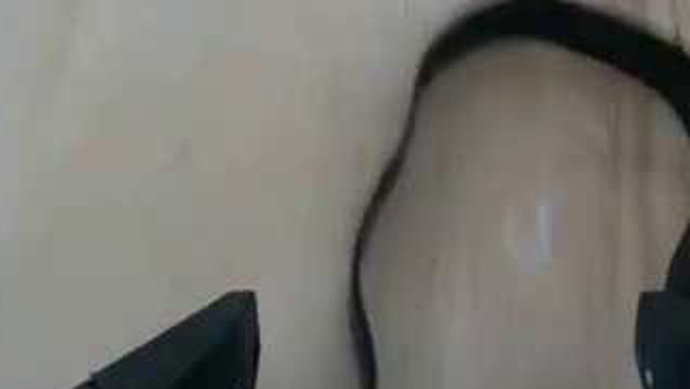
pixel <362, 381> depth (cm): 12
pixel <534, 299> to pixel <622, 67> dist (cm): 6
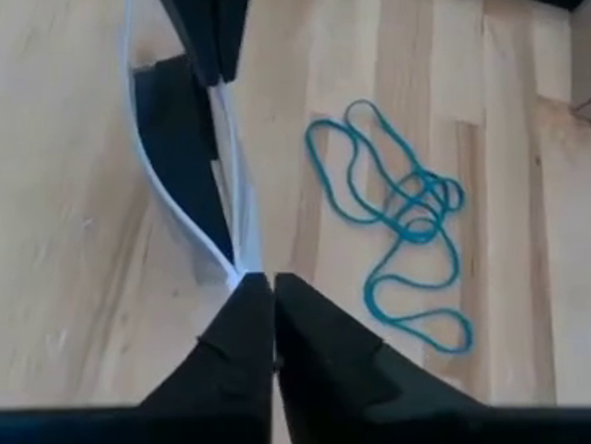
pixel <97, 123> depth (cm): 32
pixel <7, 222> to pixel <583, 159> dist (cm): 40
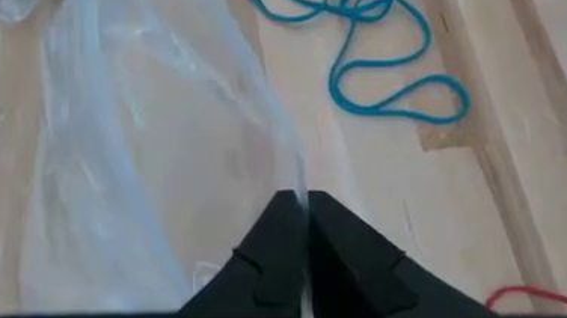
pixel <122, 33> depth (cm): 26
pixel <67, 20> to pixel <343, 166> dist (cm): 17
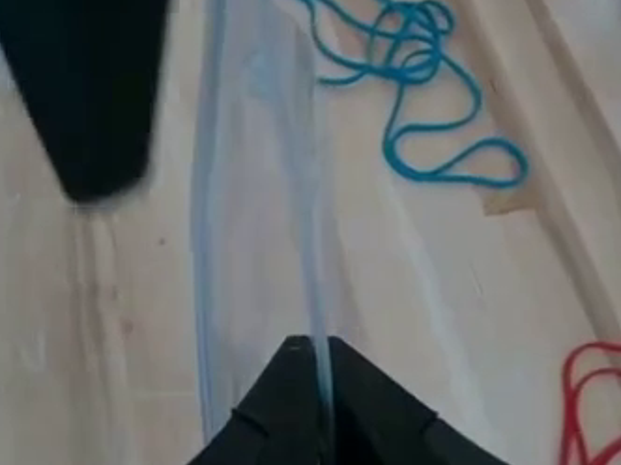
pixel <612, 230> depth (cm): 31
pixel <612, 230> to pixel <133, 422> dist (cm): 24
